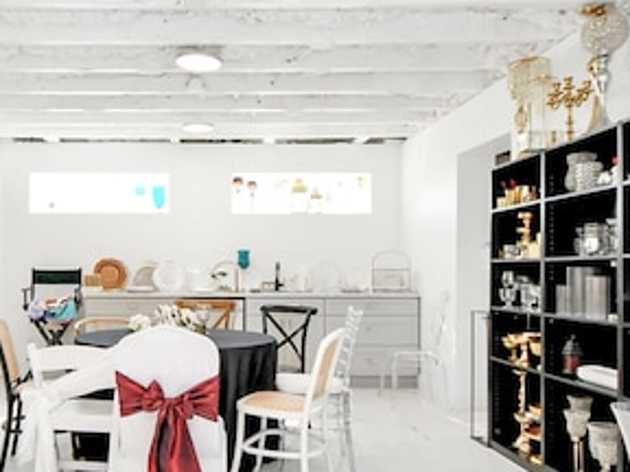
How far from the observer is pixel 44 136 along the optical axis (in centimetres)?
712

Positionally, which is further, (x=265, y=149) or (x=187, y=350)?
(x=265, y=149)

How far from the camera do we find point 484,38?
14.5 feet

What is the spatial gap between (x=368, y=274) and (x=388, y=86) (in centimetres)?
284

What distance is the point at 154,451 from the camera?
2.72 metres

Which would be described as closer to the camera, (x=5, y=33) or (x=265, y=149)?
(x=5, y=33)

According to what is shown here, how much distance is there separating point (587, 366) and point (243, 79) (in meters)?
3.05

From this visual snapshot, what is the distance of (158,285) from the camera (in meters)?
7.37

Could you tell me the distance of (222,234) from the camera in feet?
25.4

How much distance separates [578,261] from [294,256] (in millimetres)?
4108

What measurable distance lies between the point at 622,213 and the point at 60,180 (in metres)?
5.81

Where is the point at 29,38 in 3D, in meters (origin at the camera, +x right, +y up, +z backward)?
(-1.70, 1.18, -4.06)

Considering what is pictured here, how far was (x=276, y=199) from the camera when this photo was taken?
311 inches

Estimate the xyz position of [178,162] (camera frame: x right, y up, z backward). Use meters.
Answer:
(-1.52, 0.80, -7.70)

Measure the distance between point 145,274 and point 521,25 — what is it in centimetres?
454

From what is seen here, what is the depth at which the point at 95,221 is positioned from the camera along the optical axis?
7.53m

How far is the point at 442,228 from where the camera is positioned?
6643mm

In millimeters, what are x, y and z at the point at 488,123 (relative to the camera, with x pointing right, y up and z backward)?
(1268, 838, -5652)

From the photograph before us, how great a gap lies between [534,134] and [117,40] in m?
2.54

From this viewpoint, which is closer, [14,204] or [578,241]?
[578,241]

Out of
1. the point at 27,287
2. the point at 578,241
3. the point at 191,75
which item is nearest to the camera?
the point at 578,241

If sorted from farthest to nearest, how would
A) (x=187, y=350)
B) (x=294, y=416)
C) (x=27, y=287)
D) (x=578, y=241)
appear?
(x=27, y=287) → (x=578, y=241) → (x=294, y=416) → (x=187, y=350)

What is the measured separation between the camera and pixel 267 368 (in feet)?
13.8
